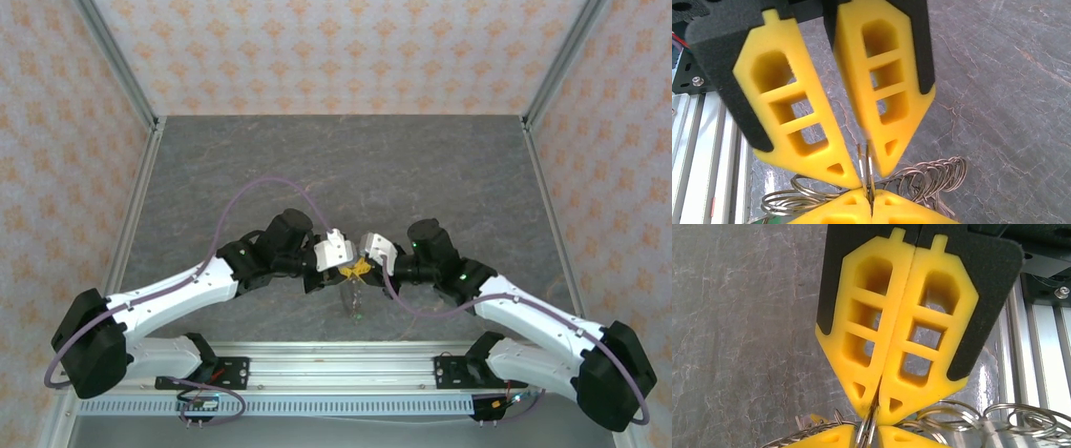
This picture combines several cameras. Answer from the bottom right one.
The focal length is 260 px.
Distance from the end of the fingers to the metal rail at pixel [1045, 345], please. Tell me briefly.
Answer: Roughly 26.0 cm.
